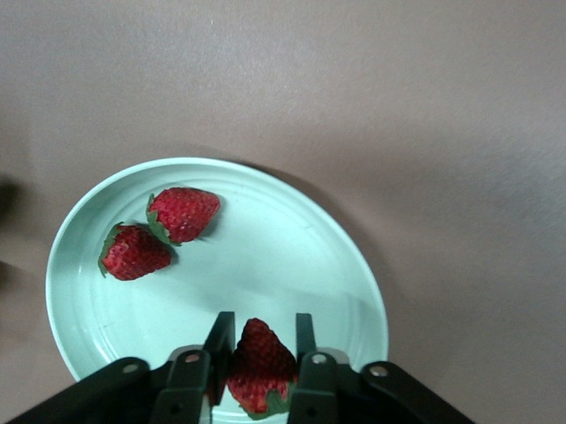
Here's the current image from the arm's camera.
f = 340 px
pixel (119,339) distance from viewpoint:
22.5 centimeters.
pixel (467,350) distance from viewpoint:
19.9 centimeters.
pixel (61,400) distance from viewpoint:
9.4 centimeters.
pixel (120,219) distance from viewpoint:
19.5 centimeters.
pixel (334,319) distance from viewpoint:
19.8 centimeters.
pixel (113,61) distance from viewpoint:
18.4 centimeters.
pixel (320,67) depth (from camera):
16.9 centimeters.
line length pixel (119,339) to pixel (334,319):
14.3 centimeters.
